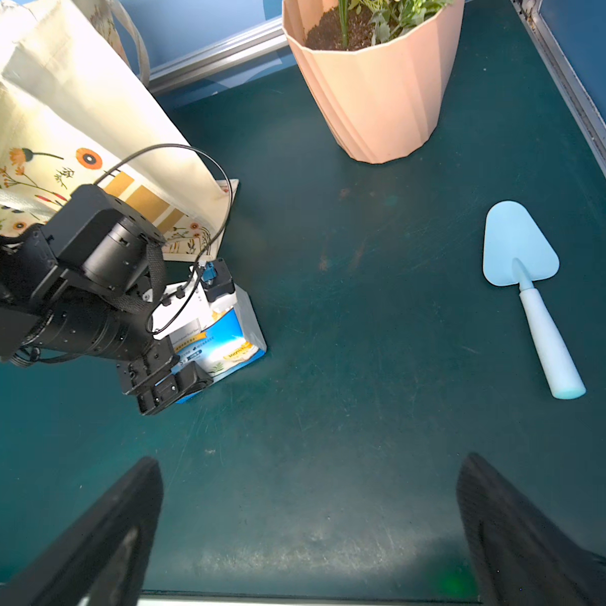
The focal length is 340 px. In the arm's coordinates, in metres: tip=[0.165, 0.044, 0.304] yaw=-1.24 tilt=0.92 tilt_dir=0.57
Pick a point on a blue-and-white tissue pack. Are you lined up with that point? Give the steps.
Blue-and-white tissue pack: at (231, 341)
Where the gripper would land if it went straight down: (388, 460)
Offset right in the image ≈ -0.147 m
Offset up in the image ≈ 0.107 m
Image right, in the arm's axes = (cos(yaw), sin(yaw)) = (cos(-1.24), sin(-1.24)) = (0.325, -0.946)
Image up, in the arm's axes = (-sin(yaw), cos(yaw)) = (0.946, 0.325)
Move = offset right × image right + offset up × image up = -0.147 × (0.325, -0.946) + 0.107 × (0.946, 0.325) = (0.053, 0.174) m
Target = tip + move = (0.165, 0.044) + (0.053, 0.174) = (0.218, 0.218) m
Distance to move = √(0.053² + 0.174²) = 0.182 m
Lined up (within 0.02 m)? 0.182 ≥ 0.02, so no
